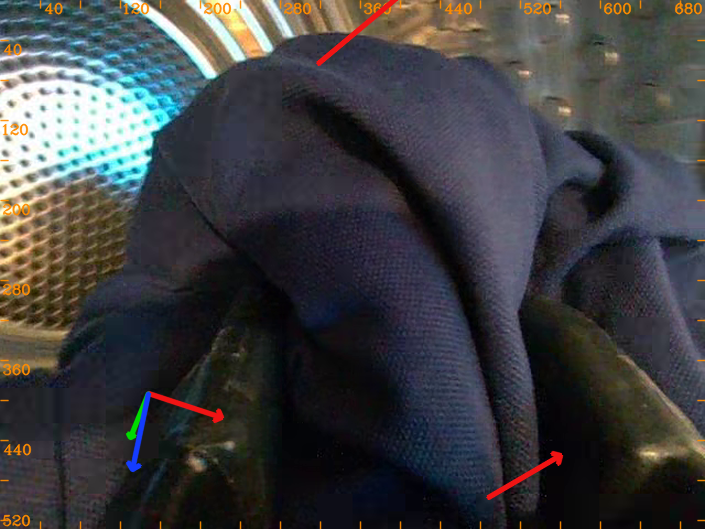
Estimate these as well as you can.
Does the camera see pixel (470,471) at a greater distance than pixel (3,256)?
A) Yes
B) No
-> B
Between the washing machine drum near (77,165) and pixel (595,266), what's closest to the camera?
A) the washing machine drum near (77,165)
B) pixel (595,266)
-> B
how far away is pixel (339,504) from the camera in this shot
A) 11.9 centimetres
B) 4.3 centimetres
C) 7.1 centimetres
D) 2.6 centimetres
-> C
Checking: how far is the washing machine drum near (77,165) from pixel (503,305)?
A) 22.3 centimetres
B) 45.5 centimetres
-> B
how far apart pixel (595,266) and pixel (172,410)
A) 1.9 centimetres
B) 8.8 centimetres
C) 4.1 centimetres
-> B
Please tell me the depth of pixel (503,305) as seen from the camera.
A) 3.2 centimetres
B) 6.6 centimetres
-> B
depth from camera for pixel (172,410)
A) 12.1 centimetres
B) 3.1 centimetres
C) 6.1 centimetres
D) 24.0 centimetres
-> C
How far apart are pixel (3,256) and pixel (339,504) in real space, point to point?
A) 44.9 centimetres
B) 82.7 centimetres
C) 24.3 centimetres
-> A
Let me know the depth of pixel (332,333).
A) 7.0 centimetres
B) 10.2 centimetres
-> A
